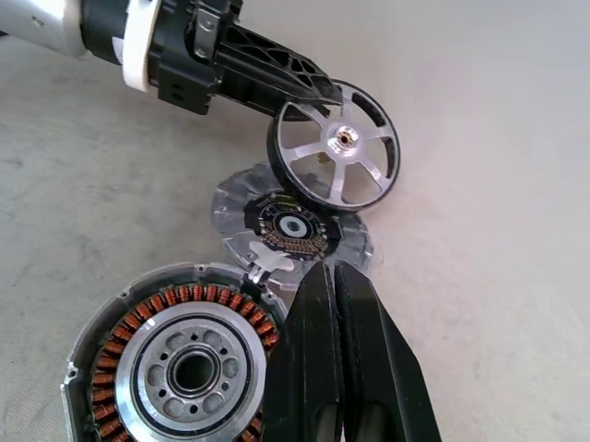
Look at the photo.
- How far is pixel column 183, row 421 from the spoked rotor located at column 343, row 138? Don't guess: give "not visible" if it isn't shown.
- 16.5 cm.
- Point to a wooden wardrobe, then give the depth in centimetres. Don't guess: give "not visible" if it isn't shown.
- not visible
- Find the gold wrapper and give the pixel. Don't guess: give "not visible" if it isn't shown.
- not visible
